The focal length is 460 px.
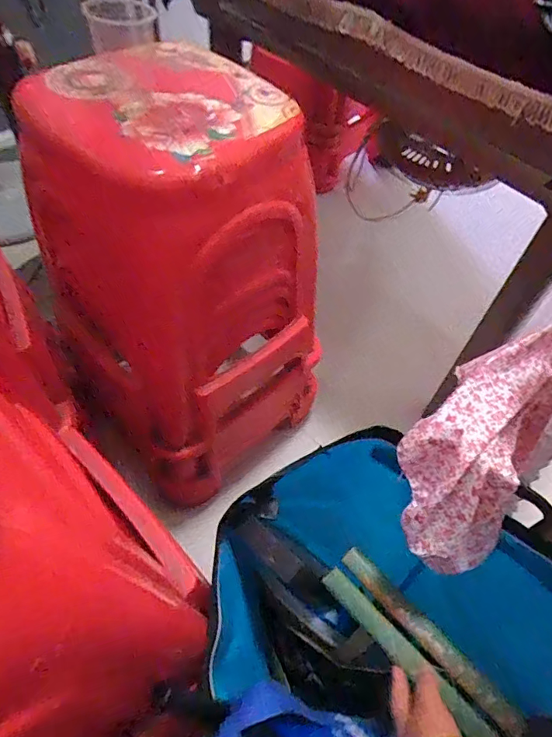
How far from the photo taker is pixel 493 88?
55.9 cm

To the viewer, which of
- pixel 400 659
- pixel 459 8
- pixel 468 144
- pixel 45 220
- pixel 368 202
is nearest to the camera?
pixel 400 659

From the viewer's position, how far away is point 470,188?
111.2cm

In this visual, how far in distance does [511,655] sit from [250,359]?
0.496 meters

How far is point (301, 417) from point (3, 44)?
2.715 ft

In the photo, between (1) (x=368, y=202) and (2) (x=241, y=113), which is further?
(1) (x=368, y=202)

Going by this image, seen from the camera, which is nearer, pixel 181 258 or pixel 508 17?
pixel 181 258

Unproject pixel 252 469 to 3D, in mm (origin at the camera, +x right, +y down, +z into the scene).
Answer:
(-50, 219, 995)

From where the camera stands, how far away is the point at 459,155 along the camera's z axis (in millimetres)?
1046

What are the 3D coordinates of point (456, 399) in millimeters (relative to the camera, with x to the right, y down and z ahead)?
(170, 29, 430)

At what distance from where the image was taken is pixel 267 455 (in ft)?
3.352

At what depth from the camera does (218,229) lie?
0.541 metres

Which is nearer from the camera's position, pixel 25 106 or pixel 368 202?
pixel 25 106

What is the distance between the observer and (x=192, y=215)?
1.696 ft

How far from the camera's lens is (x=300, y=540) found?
2.063ft

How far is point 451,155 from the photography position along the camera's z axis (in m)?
1.053

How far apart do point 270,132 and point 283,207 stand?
9.6cm

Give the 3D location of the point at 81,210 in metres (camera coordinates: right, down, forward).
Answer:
(-0.214, -0.174, 0.523)

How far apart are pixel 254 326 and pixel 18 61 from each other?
59.6 cm

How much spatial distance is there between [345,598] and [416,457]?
196mm

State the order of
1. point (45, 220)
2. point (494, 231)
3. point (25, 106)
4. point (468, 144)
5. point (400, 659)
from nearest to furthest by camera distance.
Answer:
point (400, 659), point (25, 106), point (45, 220), point (468, 144), point (494, 231)

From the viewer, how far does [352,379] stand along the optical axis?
177.5 cm

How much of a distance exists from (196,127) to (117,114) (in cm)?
8.4
